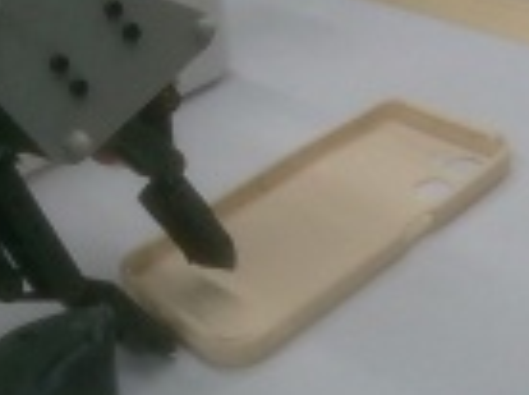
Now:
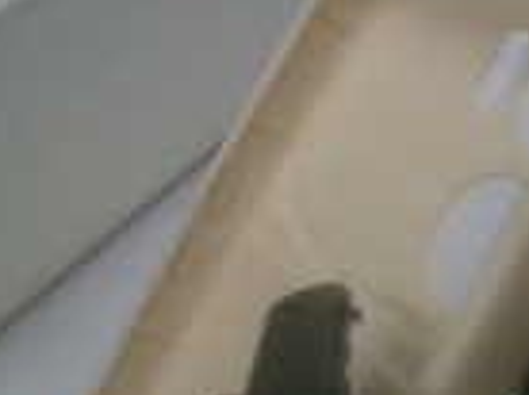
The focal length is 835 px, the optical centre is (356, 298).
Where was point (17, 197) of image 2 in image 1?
out of view
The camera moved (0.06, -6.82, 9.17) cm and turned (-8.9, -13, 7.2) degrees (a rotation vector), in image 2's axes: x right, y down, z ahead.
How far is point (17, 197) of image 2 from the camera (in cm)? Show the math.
Match in image 1: out of view, so can't triangulate
Estimated depth ~ 28.4 cm
